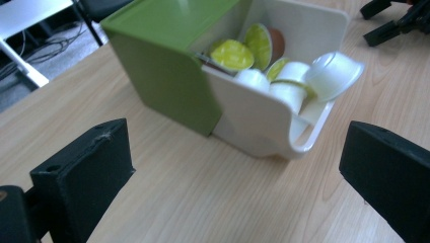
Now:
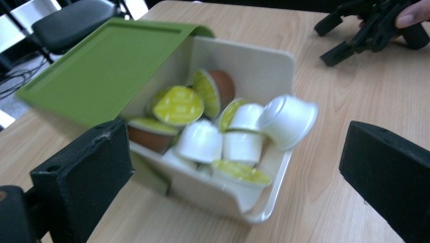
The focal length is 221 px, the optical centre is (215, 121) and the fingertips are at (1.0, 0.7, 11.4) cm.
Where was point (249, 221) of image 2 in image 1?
[293, 149]
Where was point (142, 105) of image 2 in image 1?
[201, 50]
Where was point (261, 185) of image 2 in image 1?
[307, 120]
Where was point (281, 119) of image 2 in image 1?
[328, 70]
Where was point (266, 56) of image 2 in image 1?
[322, 15]
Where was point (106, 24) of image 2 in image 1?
out of view
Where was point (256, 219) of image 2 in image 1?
[298, 148]
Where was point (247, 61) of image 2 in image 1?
[302, 20]
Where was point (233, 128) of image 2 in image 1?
[280, 79]
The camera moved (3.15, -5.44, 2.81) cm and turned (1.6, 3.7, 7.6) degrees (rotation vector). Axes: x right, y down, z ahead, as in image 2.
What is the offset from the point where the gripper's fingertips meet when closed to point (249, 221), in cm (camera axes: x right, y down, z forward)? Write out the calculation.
In image 1: (293, 149)
Lens distortion: small
With the camera's turn undone = (293, 149) rotated by (-1.6, -3.7, -7.6) degrees = (281, 145)
Disparity in y = 145 - 221 = -76 px
Pixels from centre = 145 - 121 = 24 px
Depth = (focal length * move down - pixels from centre * move ahead) / disparity = (221 * (-5.44) - 24 * 2.81) / (-76) = (-1202.24 - 67.44) / (-76) = -1269.68 / (-76) = 16.7 cm
Right of the camera = (x - centre x) * depth / focal length = (249 - 215) * 16.7 / 221 = 2.6 cm
Down from the camera = (y - centre y) * depth / focal length = (221 - 121) * 16.7 / 221 = 7.6 cm
From the fingertips = (right, down, depth) - fingertips = (2.6, 7.6, 16.7) - (1.0, 0.7, 11.4) = (1.6, 6.9, 5.3) cm
Would closing now pinch that exact spot? no
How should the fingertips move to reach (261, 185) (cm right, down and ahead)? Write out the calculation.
In image 1: (307, 120)
Lens distortion: small
With the camera's turn undone = (307, 120) rotated by (-1.6, -3.7, -7.6) degrees = (290, 115)
Disparity in y = 115 - 185 = -70 px
Pixels from centre = 115 - 121 = -6 px
Depth = (focal length * move down - pixels from centre * move ahead) / disparity = (221 * (-5.44) - (-6) * 2.81) / (-70) = (-1202.24 - (-16.86)) / (-70) = -1185.38 / (-70) = 16.9 cm
Right of the camera = (x - centre x) * depth / focal length = (261 - 215) * 16.9 / 221 = 3.5 cm
Down from the camera = (y - centre y) * depth / focal length = (185 - 121) * 16.9 / 221 = 4.9 cm
From the fingertips = (right, down, depth) - fingertips = (3.5, 4.9, 16.9) - (1.0, 0.7, 11.4) = (2.5, 4.2, 5.5) cm
Would closing now pinch that exact spot? no
